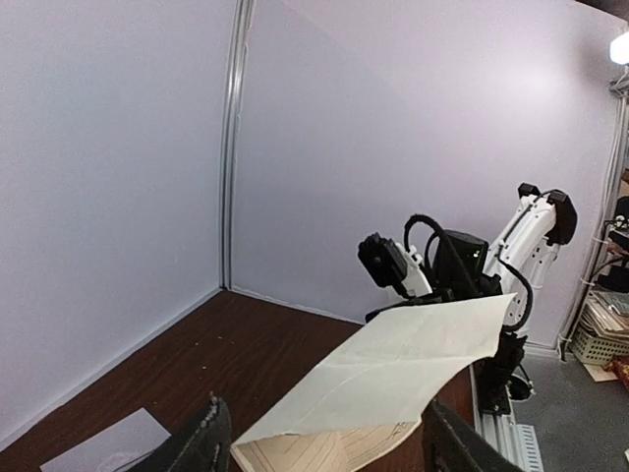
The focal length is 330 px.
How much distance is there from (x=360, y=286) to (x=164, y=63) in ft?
2.413

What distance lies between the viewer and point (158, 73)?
1.920 ft

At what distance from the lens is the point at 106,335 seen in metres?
0.565

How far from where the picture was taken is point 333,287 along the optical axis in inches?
35.81

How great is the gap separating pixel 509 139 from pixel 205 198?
2.588 ft

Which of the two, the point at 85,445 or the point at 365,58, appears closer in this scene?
the point at 85,445

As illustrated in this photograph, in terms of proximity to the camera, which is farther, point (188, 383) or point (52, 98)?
point (188, 383)

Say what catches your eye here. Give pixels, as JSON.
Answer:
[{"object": "letter", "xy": [393, 369]}]

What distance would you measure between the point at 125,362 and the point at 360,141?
740 millimetres

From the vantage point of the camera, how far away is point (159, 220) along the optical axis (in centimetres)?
69.3

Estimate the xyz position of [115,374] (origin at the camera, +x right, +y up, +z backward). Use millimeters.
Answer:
(-414, -255, -537)

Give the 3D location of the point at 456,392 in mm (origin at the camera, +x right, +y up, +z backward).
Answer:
(276, -304, -603)

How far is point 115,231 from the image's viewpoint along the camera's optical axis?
56.9 cm

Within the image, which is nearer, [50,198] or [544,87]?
[50,198]

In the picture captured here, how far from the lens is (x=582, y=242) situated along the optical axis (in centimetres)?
66.4

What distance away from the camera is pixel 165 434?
1.427ft

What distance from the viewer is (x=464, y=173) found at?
72.7 cm

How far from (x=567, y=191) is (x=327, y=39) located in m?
0.711
